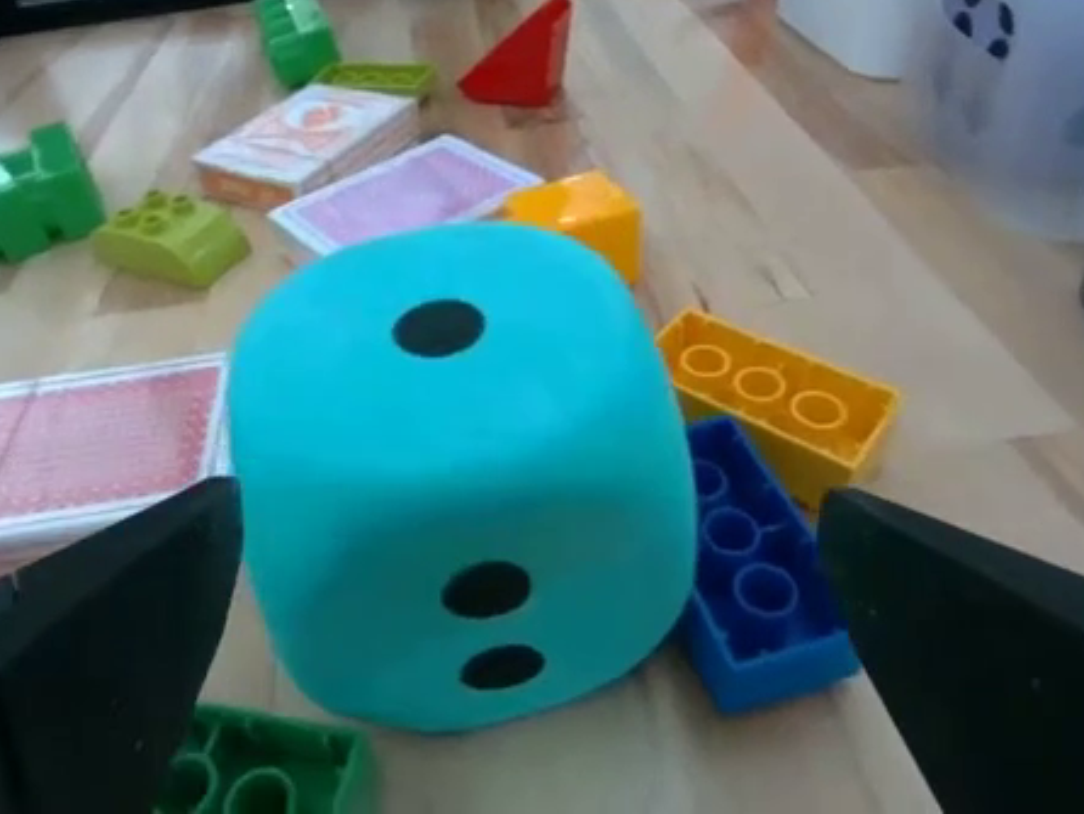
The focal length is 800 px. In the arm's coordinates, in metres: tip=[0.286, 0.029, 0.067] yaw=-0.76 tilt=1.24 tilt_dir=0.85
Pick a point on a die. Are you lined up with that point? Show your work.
Die: at (458, 487)
Spot straight below the gripper: (562, 778)
Offset right in the picture ≈ -0.012 m
Offset up in the picture ≈ 0.010 m
Picture right, in the arm's axes = (cos(yaw), sin(yaw)) = (cos(-0.76), sin(-0.76)) = (0.725, -0.689)
Picture up, in the arm's axes = (-sin(yaw), cos(yaw)) = (0.689, 0.725)
Move = offset right * picture right + offset up * picture up = -0.012 * (0.725, -0.689) + 0.010 * (0.689, 0.725) = (-0.002, 0.016) m
Target = tip + move = (0.286, 0.029) + (-0.002, 0.016) = (0.284, 0.045) m
Length of the move = sqrt((-0.002)^2 + 0.016^2) = 0.016 m
Lined up (within 0.02 m)? 0.016 < 0.02, so yes
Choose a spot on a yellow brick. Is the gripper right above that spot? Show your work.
Yellow brick: at (778, 397)
Spot straight below the gripper: (562, 778)
Offset right in the picture ≈ 0.064 m
Offset up in the picture ≈ 0.083 m
Picture right, in the arm's axes = (cos(yaw), sin(yaw)) = (cos(-0.76), sin(-0.76)) = (0.725, -0.689)
Picture up, in the arm's axes = (-sin(yaw), cos(yaw)) = (0.689, 0.725)
Move = offset right * picture right + offset up * picture up = 0.064 * (0.725, -0.689) + 0.083 * (0.689, 0.725) = (0.104, 0.016) m
Target = tip + move = (0.286, 0.029) + (0.104, 0.016) = (0.390, 0.045) m
Length of the move = sqrt(0.104^2 + 0.016^2) = 0.105 m
Lined up (within 0.02 m)? 0.105 >= 0.02, so no
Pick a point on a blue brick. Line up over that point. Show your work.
Blue brick: at (747, 577)
Spot straight below the gripper: (562, 778)
Offset right in the picture ≈ 0.042 m
Offset up in the picture ≈ 0.030 m
Picture right, in the arm's axes = (cos(yaw), sin(yaw)) = (cos(-0.76), sin(-0.76)) = (0.725, -0.689)
Picture up, in the arm's axes = (-sin(yaw), cos(yaw)) = (0.689, 0.725)
Move = offset right * picture right + offset up * picture up = 0.042 * (0.725, -0.689) + 0.030 * (0.689, 0.725) = (0.051, -0.007) m
Target = tip + move = (0.286, 0.029) + (0.051, -0.007) = (0.337, 0.022) m
Length of the move = sqrt(0.051^2 + (-0.007)^2) = 0.051 m
Already lined up (within 0.02 m)? 0.051 >= 0.02, so no
